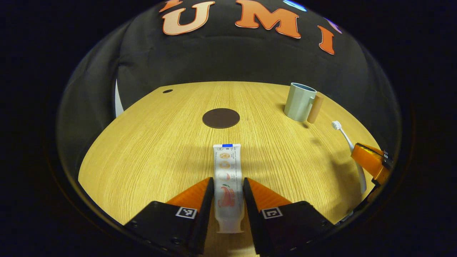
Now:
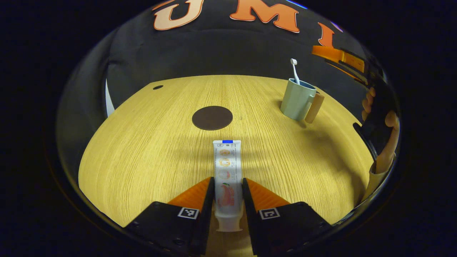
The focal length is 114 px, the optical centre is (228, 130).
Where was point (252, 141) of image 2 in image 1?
[258, 138]
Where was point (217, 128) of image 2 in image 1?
[226, 127]
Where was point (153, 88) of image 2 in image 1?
[163, 92]
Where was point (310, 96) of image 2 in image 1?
[310, 98]
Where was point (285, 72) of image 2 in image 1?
[288, 78]
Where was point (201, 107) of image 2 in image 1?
[211, 109]
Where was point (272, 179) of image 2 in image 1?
[277, 172]
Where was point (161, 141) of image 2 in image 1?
[173, 137]
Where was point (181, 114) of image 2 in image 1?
[191, 115]
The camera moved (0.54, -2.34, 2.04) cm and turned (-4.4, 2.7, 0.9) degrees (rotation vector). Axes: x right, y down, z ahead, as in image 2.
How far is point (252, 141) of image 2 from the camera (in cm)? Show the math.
Same point in image 1: (258, 138)
Lens distortion: small
Corrected for the turn = (258, 138) rotated by (4.4, -2.7, -0.9) degrees = (252, 129)
Parallax in y = 129 − 141 = -12 px
Pixels from centre = 129 − 130 = -1 px
Depth = (focal length × move down − pixels from centre × move ahead) ÷ parallax = (114 × (-2.34) − (-1) × 2.04) ÷ (-12) = (-266.76 − (-2.04)) ÷ (-12) = -264.72 ÷ (-12) = 22.1 cm
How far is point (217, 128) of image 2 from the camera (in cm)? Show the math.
Same point in image 1: (226, 127)
Lens distortion: small
Corrected for the turn = (226, 127) rotated by (4.4, -2.7, -0.9) degrees = (220, 118)
Parallax in y = 118 − 128 = -10 px
Pixels from centre = 118 − 130 = -12 px
Depth = (focal length × move down − pixels from centre × move ahead) ÷ parallax = (114 × (-2.34) − (-12) × 2.04) ÷ (-10) = (-266.76 − (-24.48)) ÷ (-10) = -242.28 ÷ (-10) = 24.2 cm
